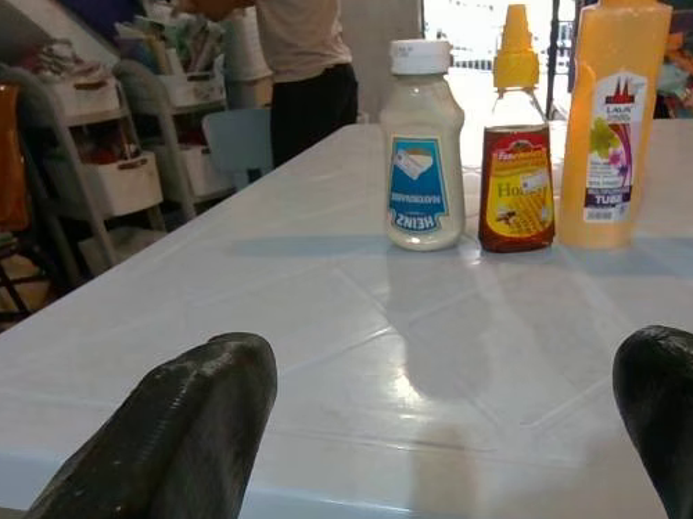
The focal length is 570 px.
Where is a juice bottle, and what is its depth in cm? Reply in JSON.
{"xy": [623, 32], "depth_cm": 33.9}
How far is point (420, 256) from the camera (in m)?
0.41
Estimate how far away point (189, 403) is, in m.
0.07
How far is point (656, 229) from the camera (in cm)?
43.9
